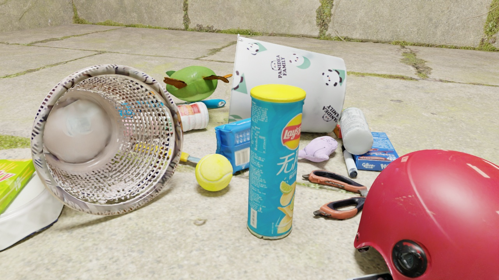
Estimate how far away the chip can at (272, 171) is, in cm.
49.8
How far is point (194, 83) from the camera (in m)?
0.863
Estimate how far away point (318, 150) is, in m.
0.735
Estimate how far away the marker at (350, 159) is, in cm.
73.3
